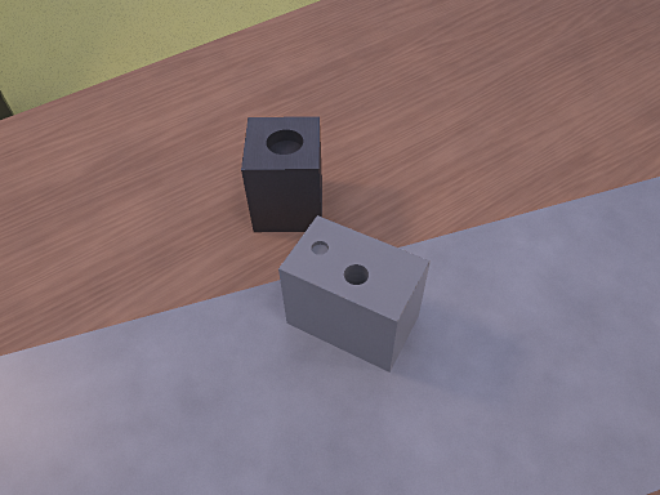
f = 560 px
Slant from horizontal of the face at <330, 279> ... 0 deg
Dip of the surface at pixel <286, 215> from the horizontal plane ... 90 deg
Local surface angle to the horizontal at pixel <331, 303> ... 90 deg
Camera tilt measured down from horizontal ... 52 deg
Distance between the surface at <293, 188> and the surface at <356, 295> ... 13 cm
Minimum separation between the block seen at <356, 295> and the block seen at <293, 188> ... 5 cm
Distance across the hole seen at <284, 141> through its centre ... 3 cm
